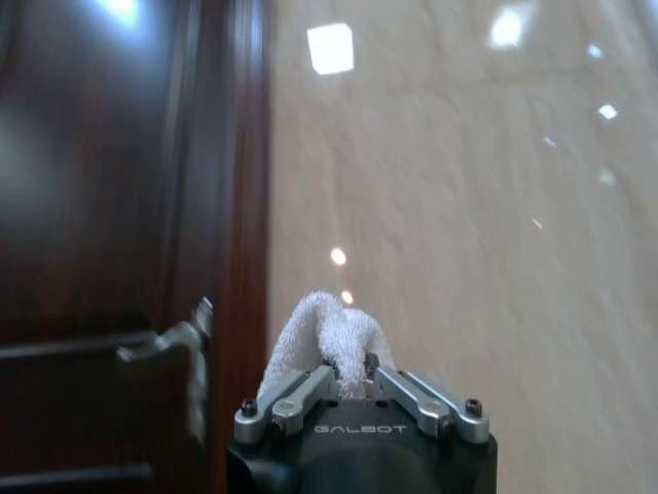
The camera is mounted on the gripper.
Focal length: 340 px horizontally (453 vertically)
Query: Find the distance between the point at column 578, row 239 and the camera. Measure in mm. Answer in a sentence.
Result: Relative to the camera, the point at column 578, row 239 sits at a depth of 369 millimetres.
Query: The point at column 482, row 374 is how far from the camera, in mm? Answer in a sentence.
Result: The point at column 482, row 374 sits 343 millimetres from the camera.
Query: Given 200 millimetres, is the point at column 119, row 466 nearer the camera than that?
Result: No
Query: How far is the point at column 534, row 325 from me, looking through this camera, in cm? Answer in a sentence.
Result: The z-distance from the camera to the point at column 534, row 325 is 35.0 centimetres.
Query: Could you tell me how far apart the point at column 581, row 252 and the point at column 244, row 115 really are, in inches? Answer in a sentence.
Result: The point at column 581, row 252 and the point at column 244, row 115 are 16.7 inches apart.
